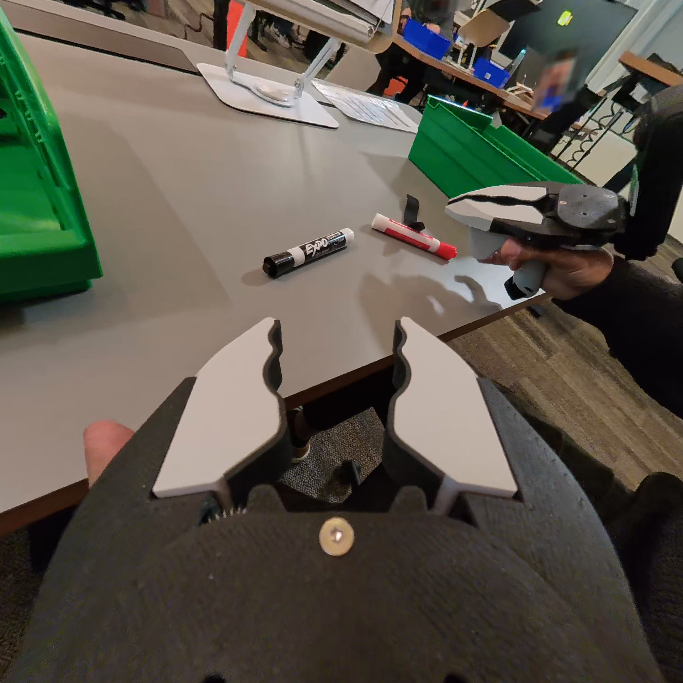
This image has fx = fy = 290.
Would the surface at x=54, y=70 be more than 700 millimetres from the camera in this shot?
No.
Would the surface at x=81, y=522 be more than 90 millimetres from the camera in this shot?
No.
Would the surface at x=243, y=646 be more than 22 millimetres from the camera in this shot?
Yes.
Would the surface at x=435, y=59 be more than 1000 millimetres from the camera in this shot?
Yes.
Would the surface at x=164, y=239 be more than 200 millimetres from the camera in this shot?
Yes.
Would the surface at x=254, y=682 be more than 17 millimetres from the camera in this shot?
Yes.
